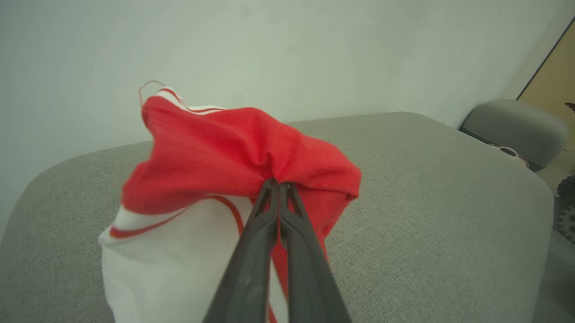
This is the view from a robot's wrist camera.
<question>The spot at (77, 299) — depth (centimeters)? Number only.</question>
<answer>15.4</answer>
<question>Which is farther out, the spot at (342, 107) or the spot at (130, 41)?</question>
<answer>spot at (342, 107)</answer>
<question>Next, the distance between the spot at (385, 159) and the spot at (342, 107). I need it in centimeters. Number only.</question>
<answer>23.7</answer>
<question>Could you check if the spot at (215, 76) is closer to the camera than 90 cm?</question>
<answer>Yep</answer>
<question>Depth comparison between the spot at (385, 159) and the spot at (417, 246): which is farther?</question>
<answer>spot at (385, 159)</answer>
